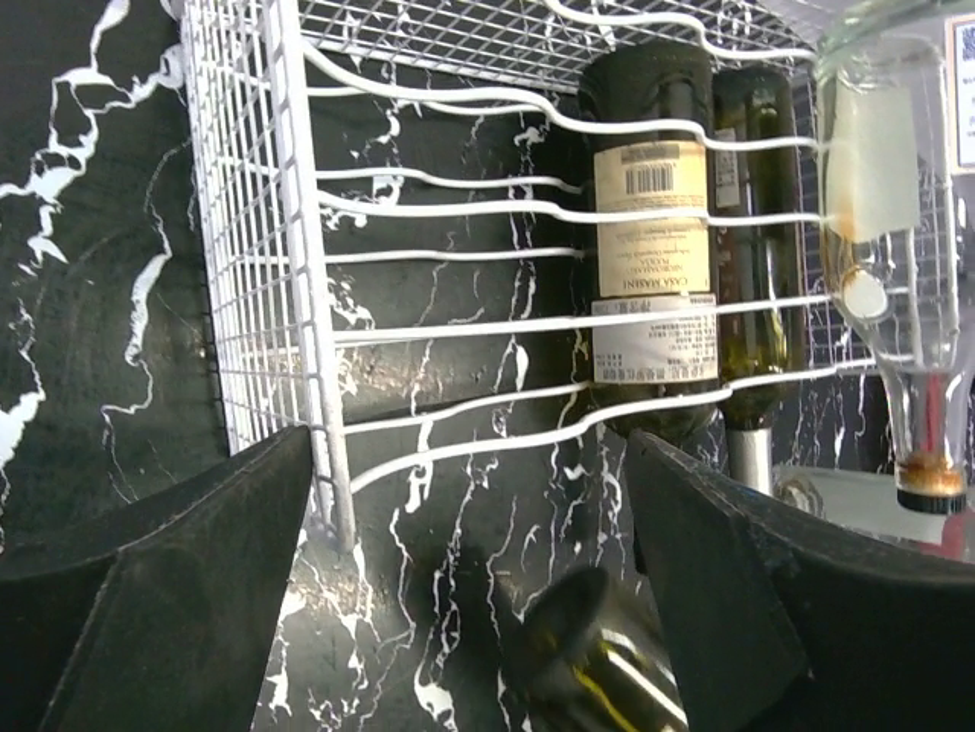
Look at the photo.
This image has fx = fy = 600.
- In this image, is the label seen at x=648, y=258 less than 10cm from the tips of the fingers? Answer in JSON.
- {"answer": false}
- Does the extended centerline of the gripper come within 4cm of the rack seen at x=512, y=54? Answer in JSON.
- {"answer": true}
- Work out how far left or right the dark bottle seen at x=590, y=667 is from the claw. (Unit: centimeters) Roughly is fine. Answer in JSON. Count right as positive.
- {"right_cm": 5}
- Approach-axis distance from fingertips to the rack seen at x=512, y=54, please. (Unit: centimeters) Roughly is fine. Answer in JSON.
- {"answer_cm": 27}
